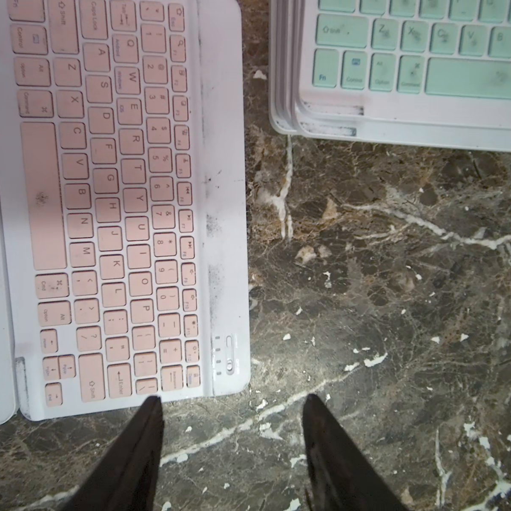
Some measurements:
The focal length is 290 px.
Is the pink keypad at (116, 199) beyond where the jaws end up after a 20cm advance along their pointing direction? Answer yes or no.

No

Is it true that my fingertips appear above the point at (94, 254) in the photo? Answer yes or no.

No

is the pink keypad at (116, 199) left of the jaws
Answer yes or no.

Yes

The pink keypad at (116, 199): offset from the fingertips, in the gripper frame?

Left: 7.5cm, up: 3.0cm, forward: 11.9cm

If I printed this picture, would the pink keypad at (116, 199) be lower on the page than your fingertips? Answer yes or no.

No

